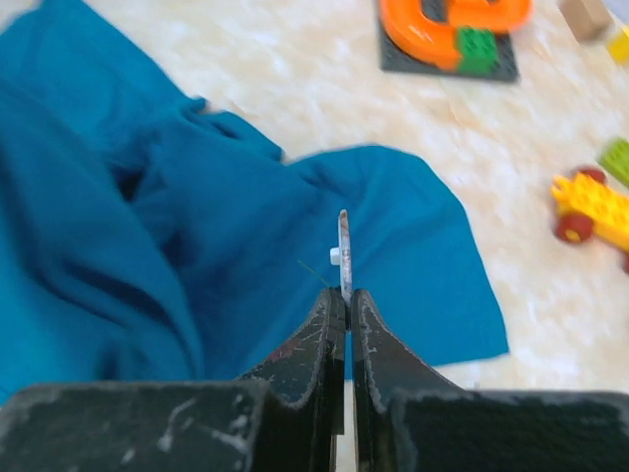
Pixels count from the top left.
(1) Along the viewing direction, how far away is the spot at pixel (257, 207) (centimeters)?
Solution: around 27.3 cm
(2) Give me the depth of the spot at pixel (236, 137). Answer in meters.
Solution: around 0.312 m
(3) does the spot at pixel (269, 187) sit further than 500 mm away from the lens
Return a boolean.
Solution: false
